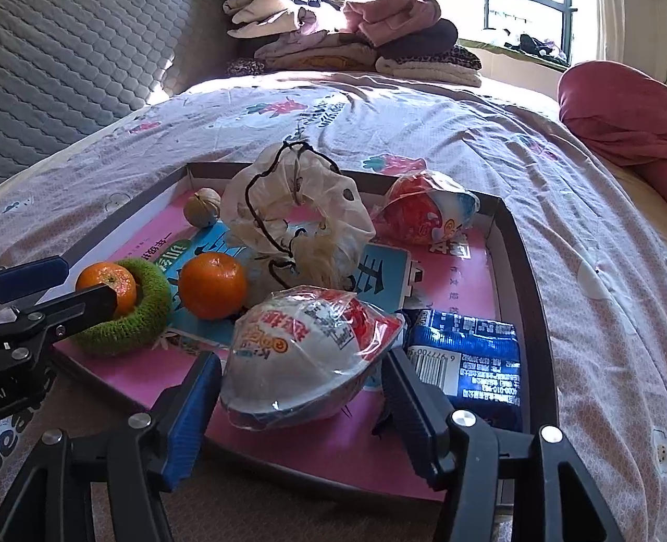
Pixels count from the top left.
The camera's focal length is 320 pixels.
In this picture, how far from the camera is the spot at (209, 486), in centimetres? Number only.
10.1
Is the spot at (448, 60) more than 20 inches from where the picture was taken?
Yes
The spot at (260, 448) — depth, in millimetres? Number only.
115
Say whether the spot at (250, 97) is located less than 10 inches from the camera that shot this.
No
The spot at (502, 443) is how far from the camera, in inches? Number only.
2.8
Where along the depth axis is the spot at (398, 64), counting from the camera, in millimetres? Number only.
912
